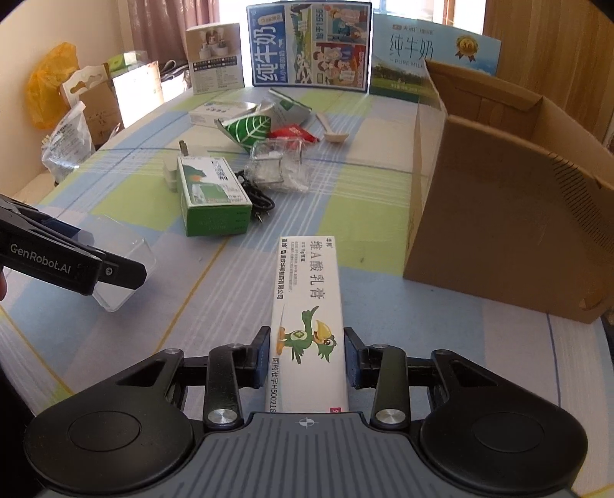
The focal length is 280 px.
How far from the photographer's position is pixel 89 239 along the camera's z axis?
0.177 m

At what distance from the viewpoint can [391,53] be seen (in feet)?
1.515

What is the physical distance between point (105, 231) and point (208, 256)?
0.301 feet

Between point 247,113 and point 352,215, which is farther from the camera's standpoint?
point 247,113

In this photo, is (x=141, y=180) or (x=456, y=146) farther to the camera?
(x=141, y=180)

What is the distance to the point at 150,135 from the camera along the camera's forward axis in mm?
446

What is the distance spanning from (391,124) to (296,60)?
0.975ft

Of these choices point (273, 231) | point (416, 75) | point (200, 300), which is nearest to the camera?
point (200, 300)

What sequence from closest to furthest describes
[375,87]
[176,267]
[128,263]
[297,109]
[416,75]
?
[128,263] → [176,267] → [297,109] → [416,75] → [375,87]

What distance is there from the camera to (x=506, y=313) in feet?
0.622

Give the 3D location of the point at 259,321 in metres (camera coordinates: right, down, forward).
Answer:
(-0.032, 0.038, 0.194)

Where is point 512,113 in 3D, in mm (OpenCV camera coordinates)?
(326, -241, 319)

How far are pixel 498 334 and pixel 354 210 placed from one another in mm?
176

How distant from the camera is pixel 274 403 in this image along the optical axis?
108 millimetres

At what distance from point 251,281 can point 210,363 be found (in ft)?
0.451

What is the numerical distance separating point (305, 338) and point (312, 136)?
318 mm

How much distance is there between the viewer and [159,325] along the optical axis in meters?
0.191

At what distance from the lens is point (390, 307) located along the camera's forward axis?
0.201 meters

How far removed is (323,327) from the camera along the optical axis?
0.133m

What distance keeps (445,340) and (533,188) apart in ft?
0.385

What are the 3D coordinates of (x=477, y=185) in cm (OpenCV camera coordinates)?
(9.9, -4.6, 14.0)

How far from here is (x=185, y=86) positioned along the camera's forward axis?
4.416 ft

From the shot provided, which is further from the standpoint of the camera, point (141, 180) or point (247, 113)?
point (247, 113)
